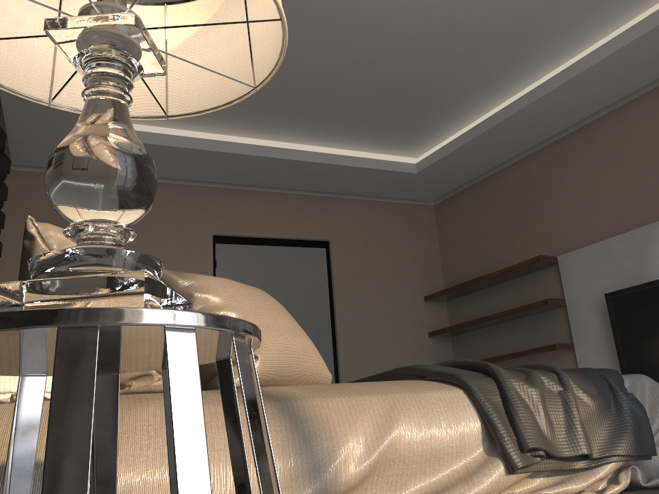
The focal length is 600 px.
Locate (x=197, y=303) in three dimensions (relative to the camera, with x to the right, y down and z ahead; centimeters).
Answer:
(-36, 16, 170)

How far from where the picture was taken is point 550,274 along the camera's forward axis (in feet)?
14.7

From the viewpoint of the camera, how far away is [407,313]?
5.29 metres

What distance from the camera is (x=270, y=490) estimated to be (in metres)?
0.62

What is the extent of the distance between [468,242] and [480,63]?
190cm

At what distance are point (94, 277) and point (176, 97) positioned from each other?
0.50 meters

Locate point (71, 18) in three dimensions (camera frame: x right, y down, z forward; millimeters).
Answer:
(-314, -281, 767)

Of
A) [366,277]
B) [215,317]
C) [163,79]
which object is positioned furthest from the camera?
[366,277]

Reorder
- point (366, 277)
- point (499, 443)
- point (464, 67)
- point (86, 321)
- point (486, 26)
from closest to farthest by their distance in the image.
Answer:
point (86, 321) < point (499, 443) < point (486, 26) < point (464, 67) < point (366, 277)

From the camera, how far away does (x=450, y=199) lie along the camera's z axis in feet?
18.2

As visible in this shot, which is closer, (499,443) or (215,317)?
(215,317)

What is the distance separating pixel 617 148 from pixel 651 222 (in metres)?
0.61

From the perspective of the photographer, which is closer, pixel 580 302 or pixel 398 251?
pixel 580 302

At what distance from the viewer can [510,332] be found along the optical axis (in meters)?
4.77

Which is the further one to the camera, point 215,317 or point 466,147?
point 466,147

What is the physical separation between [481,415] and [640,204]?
3063 mm

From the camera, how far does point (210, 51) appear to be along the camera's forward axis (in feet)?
3.44

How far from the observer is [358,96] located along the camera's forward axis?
413 centimetres

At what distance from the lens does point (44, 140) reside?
13.6 ft

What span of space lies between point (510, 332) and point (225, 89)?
4205mm

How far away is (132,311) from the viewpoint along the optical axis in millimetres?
565

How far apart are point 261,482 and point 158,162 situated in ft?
13.7

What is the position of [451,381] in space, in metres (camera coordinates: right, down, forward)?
(0.32, 0.35, 1.55)
